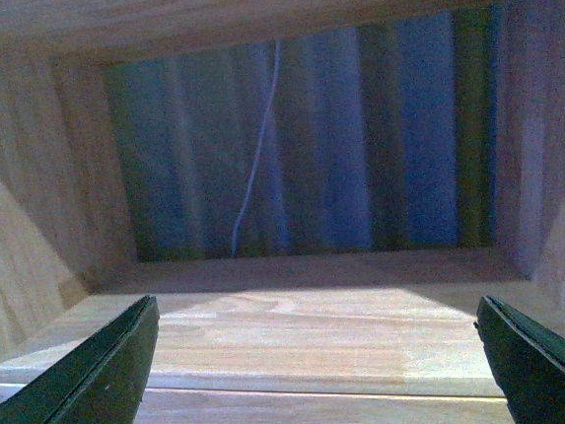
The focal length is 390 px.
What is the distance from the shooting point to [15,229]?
420 millimetres

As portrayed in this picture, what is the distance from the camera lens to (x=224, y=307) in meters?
0.468

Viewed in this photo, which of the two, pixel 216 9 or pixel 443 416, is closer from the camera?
pixel 443 416

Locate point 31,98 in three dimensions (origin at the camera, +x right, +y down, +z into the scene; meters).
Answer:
(-0.286, -0.130, 0.447)

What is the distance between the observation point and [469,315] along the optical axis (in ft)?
1.277

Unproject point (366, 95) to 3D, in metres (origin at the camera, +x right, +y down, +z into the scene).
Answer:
(0.127, -0.177, 0.596)

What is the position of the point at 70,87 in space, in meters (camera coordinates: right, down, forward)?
(-0.276, -0.162, 0.512)

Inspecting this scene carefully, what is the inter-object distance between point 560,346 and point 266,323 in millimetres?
361

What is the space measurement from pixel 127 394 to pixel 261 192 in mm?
579

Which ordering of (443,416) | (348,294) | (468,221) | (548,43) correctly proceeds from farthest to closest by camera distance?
(468,221) → (348,294) → (548,43) → (443,416)

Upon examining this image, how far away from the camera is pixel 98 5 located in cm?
33.6

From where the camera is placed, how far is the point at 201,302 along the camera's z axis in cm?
49.0

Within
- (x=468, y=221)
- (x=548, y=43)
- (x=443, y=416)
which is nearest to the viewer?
(x=443, y=416)

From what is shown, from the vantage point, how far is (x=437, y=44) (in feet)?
1.815

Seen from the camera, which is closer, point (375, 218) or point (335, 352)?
point (335, 352)

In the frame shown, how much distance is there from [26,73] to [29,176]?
4.52 inches

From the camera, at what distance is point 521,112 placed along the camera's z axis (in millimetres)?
445

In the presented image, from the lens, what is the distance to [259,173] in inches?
25.63

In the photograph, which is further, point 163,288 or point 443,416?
point 163,288

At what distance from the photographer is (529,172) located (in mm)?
434

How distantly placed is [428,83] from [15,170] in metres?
0.542

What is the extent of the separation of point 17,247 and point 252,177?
346mm

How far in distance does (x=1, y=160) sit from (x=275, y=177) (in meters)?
0.372
